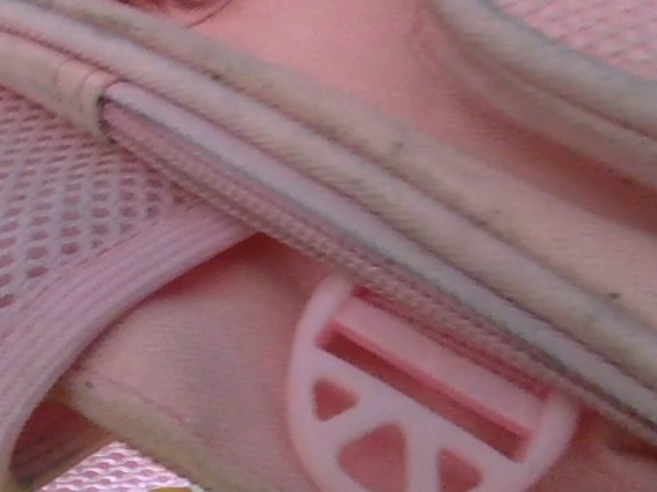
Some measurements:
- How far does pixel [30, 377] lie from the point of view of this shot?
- 64mm
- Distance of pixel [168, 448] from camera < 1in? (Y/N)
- N
